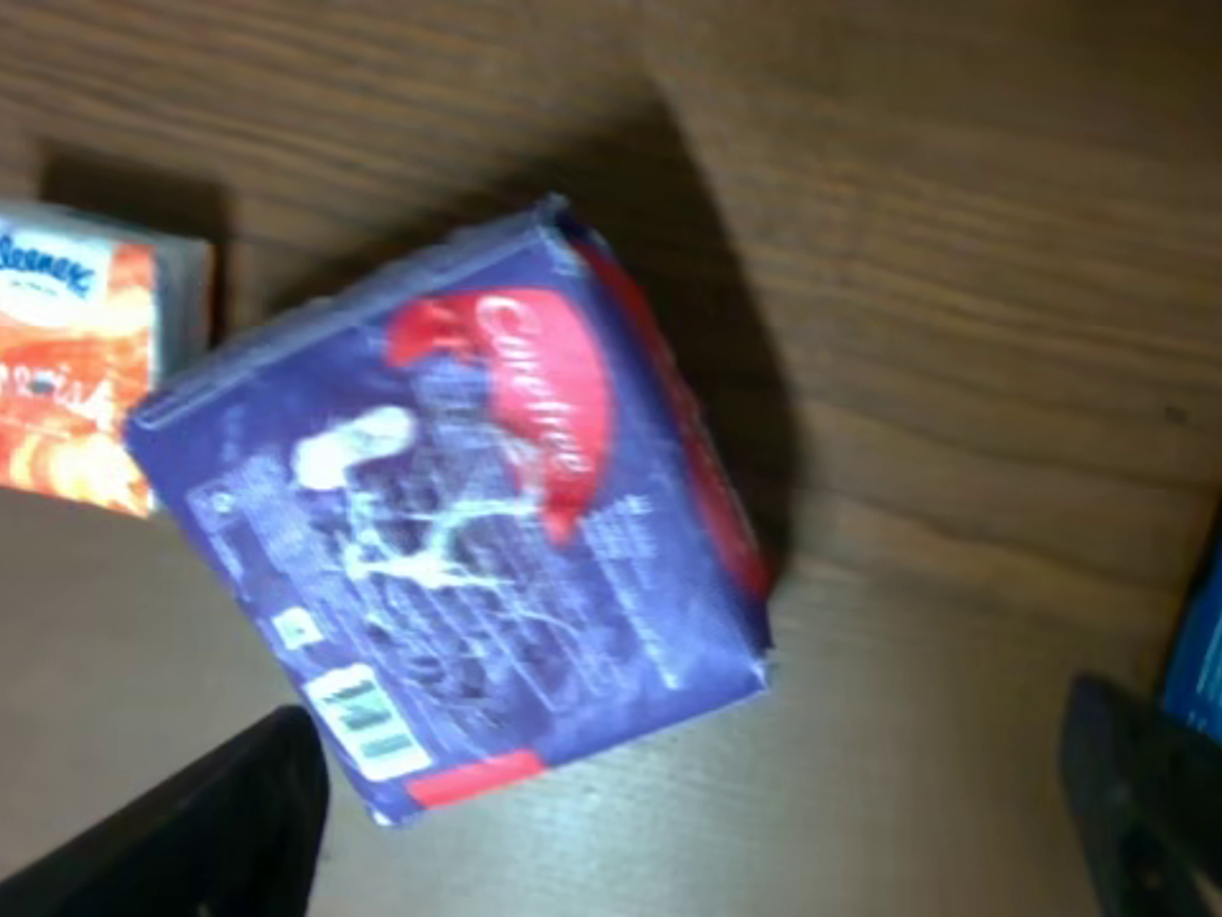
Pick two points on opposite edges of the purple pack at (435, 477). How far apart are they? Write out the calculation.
True span ≈ 12.2 cm
Opposite edges: (348, 291), (568, 759)
Apparent span = √((568 − 348)² + (759 − 291)²) = 517 px
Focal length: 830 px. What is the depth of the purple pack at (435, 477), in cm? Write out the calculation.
Distance = focal length × true span ÷ apparent span = 830 × 12.2 ÷ 517 = 19.6 cm
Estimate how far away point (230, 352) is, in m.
0.186
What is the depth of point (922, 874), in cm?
27.4
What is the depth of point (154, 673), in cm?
27.1
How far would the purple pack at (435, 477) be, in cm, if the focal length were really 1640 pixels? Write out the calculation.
Distance = focal length × true span ÷ apparent span = 1640 × 12.2 ÷ 517 = 38.7 cm
